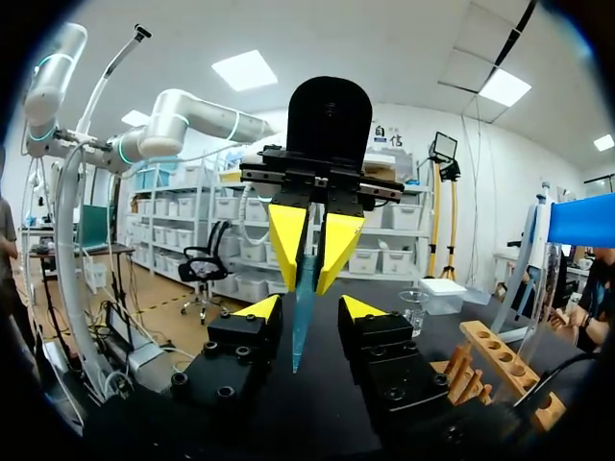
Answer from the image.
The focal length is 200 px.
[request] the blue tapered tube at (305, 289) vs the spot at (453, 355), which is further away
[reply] The spot at (453, 355).
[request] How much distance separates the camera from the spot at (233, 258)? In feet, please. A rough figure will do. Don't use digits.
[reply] Seven feet.
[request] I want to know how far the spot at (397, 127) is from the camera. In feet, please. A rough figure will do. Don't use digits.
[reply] Seven feet.
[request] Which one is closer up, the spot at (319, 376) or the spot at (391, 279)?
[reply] The spot at (319, 376).
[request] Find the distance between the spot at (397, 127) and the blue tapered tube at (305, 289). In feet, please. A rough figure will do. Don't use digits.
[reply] Nine feet.
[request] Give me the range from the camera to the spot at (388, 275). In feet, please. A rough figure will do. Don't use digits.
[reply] Six feet.
